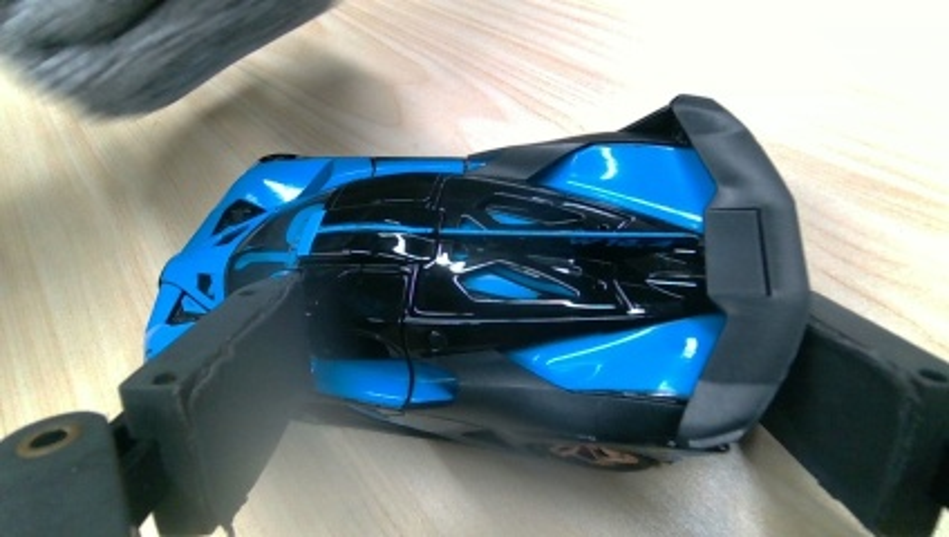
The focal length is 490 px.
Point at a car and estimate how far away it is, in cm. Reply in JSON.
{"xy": [556, 285], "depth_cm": 7.6}
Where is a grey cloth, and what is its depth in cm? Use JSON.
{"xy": [119, 54], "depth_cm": 13.3}
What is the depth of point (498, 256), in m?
0.080
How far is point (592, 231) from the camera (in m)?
0.078
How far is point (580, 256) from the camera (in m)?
0.077
